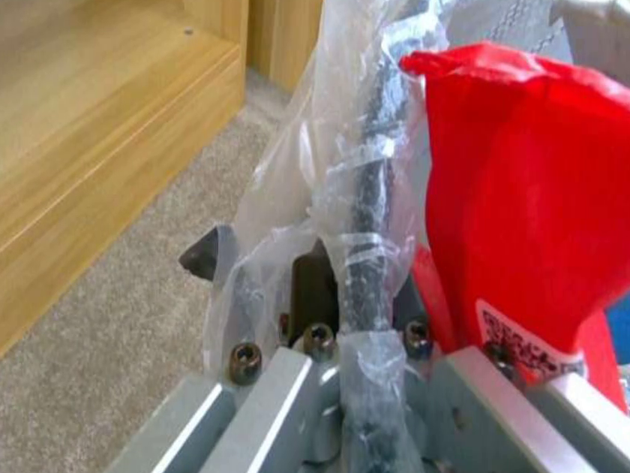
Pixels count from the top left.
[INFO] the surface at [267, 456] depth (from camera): 6.8 cm.
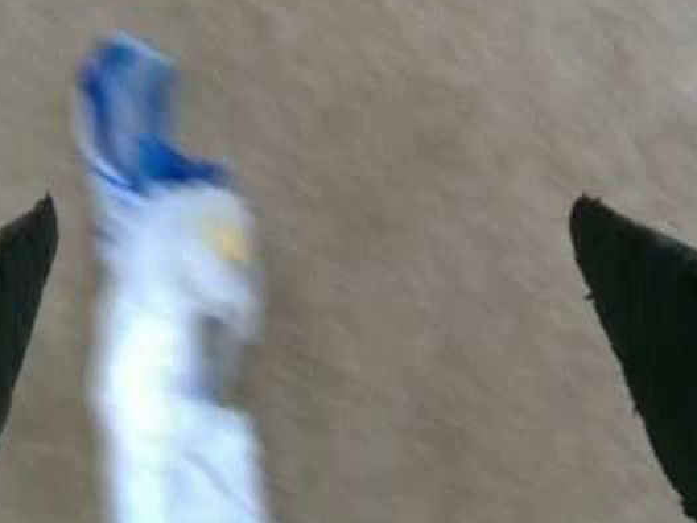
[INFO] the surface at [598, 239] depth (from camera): 12.1 cm.
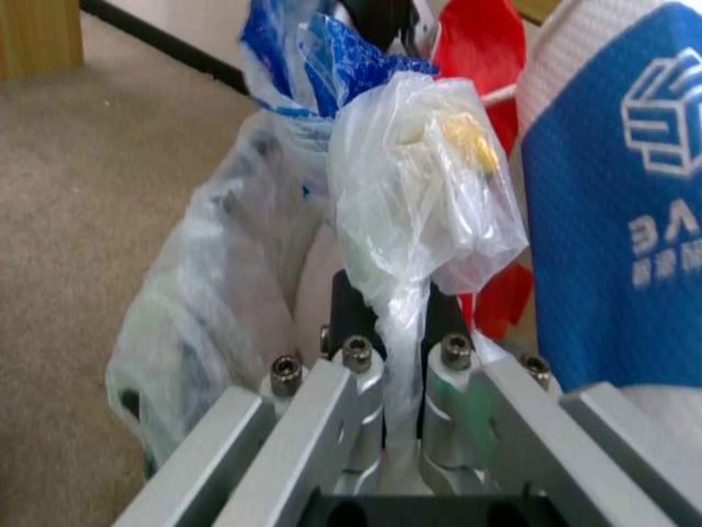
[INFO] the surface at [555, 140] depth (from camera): 14.2 cm.
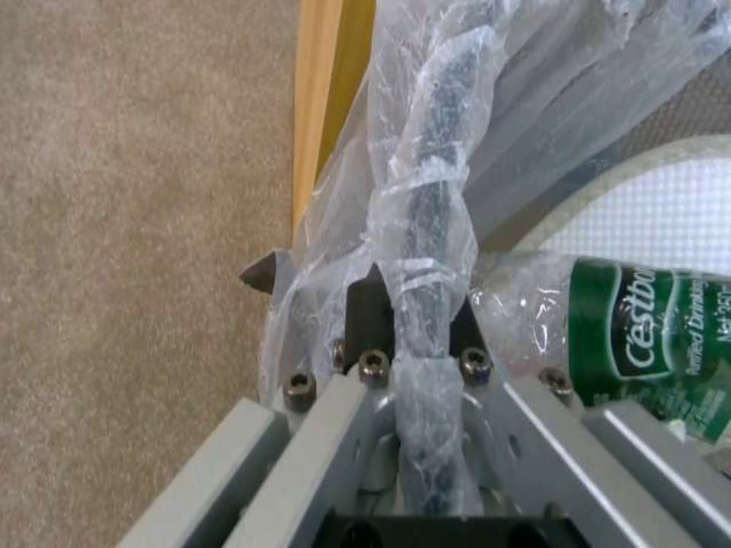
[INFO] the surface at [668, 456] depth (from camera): 7.0 cm.
